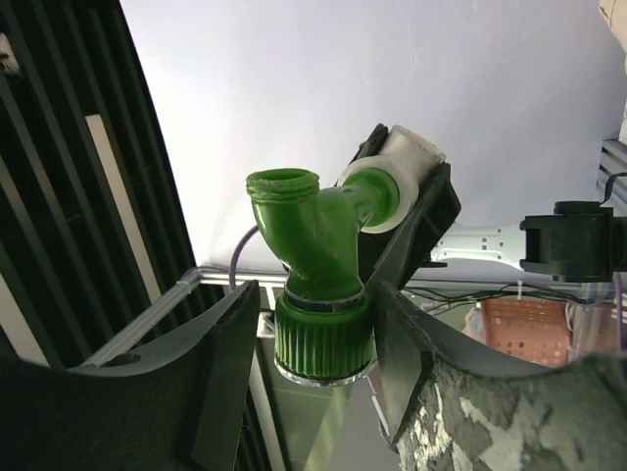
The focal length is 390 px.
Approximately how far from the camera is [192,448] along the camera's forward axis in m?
0.072

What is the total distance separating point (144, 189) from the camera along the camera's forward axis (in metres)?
2.300

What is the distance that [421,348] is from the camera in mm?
80

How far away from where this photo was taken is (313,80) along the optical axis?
744mm

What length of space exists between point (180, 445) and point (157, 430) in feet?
0.039

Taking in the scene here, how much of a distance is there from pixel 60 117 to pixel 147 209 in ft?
2.258

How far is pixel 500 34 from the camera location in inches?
24.46

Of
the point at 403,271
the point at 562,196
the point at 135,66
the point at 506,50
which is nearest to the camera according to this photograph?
the point at 403,271

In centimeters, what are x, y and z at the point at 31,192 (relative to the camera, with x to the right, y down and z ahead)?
(-128.0, -21.1, 170.1)

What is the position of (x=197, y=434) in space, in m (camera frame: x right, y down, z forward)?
(-0.023, 0.038, 0.074)

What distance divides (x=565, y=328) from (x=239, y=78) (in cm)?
86.1

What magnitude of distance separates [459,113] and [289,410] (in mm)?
3402

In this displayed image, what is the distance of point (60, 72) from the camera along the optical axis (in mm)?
1756

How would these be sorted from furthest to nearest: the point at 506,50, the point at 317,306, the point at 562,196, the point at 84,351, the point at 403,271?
1. the point at 84,351
2. the point at 562,196
3. the point at 506,50
4. the point at 403,271
5. the point at 317,306

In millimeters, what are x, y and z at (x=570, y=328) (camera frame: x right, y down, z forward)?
(533, 185, 797)

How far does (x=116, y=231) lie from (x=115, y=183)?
0.868 feet

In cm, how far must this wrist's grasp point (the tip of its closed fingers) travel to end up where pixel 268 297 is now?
87.6

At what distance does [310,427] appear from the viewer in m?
3.554

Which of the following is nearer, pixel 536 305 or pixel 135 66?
pixel 536 305

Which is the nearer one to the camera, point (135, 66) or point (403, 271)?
point (403, 271)

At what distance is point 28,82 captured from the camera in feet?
5.387

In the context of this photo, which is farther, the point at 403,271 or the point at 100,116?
the point at 100,116

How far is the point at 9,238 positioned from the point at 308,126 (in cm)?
154.4

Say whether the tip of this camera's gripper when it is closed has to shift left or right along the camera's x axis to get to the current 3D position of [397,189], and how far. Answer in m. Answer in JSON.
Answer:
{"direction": "right", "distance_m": 0.042}

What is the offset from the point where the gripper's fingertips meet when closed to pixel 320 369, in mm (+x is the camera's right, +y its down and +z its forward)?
(2, 27, -15)

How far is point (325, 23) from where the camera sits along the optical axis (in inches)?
27.27

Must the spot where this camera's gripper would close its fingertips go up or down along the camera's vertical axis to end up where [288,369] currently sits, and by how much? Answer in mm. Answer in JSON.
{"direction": "down", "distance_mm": 28}
